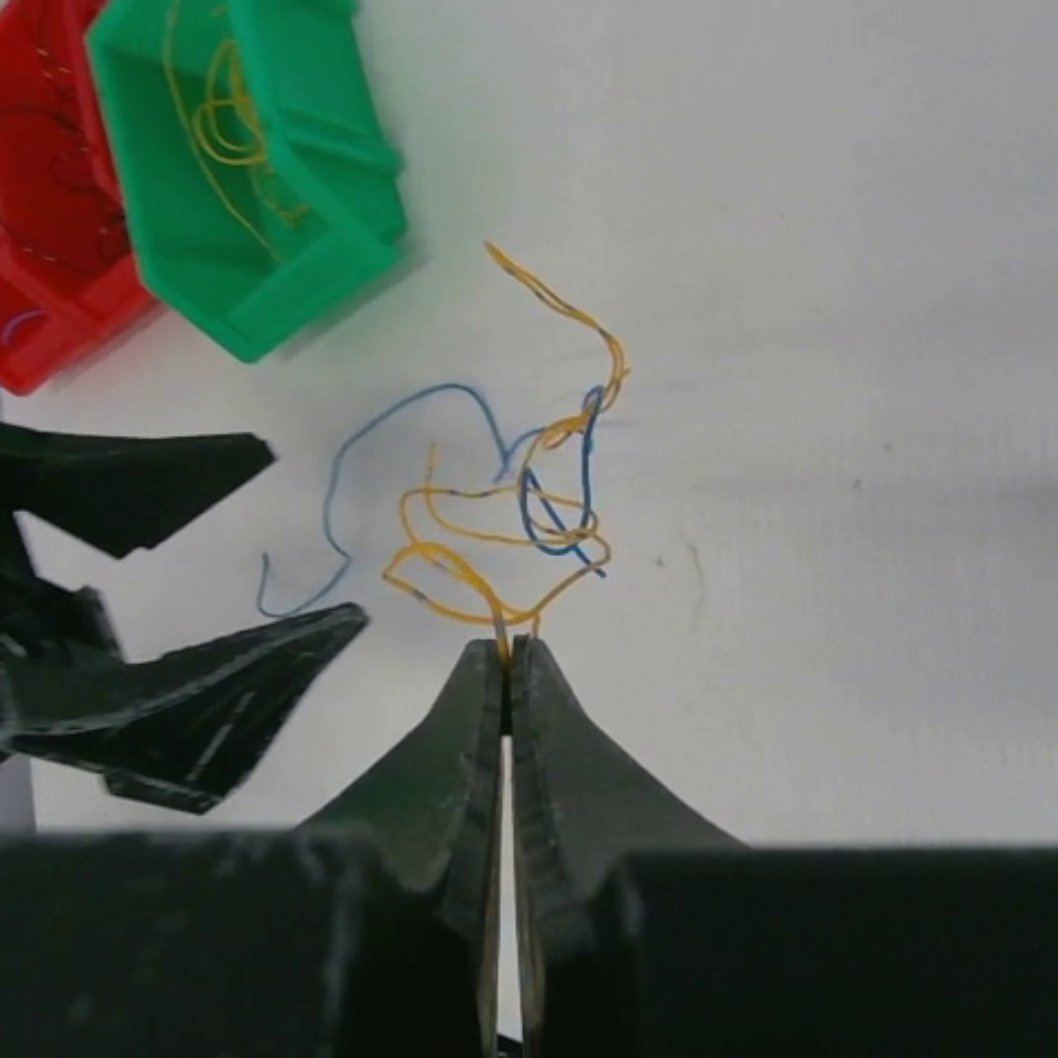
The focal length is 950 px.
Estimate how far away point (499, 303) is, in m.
0.433
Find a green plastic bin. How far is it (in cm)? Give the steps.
Position in the image: (252, 276)
Opposite edges: (125, 193), (383, 134)
Size in the image = √((383 − 125)² + (193 − 134)²) = 265 px
Physical size ≈ 13.5 cm
Depth = focal length × physical size / size in the image = 950 × 13.5 / 265 = 48.4 cm
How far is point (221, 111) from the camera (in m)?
0.515
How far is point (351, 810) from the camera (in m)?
0.080
